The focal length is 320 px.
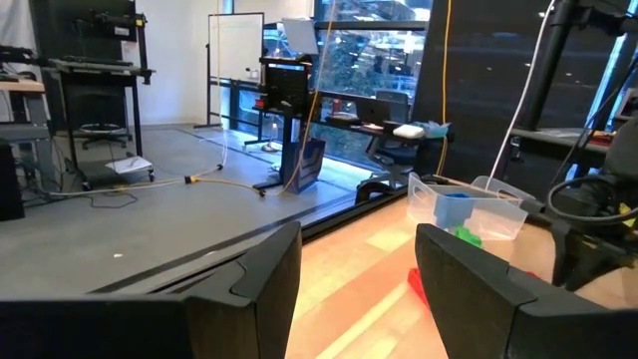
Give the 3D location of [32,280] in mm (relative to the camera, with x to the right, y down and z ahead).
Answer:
(-1383, 467, 1526)

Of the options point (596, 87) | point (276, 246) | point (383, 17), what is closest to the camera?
point (276, 246)

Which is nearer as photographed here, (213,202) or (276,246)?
(276,246)

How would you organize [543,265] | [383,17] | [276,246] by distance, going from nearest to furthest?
1. [276,246]
2. [543,265]
3. [383,17]

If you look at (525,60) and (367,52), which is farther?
(367,52)

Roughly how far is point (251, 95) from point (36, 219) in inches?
110.35

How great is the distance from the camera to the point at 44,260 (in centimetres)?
167.6

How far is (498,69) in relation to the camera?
2380mm

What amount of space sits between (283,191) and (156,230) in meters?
1.19

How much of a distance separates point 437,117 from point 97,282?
2.57m

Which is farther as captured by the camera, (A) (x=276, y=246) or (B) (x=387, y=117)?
(B) (x=387, y=117)

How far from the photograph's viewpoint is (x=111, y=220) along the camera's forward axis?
83.89 inches

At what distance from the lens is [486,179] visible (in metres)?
0.70

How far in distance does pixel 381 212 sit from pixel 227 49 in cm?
381.2

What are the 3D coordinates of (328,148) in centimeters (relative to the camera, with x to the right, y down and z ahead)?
(7.6, -40.9, 380.3)

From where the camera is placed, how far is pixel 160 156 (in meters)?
3.55

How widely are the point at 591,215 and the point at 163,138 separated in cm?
456.3

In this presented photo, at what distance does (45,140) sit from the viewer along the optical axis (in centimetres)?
224.9

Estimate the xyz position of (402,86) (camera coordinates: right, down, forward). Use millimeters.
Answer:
(828, -997, 3323)

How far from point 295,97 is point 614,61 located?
2.14 metres

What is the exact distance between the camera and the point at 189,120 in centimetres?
464.1

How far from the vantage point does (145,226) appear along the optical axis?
2111 mm

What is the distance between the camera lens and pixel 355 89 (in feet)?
11.88
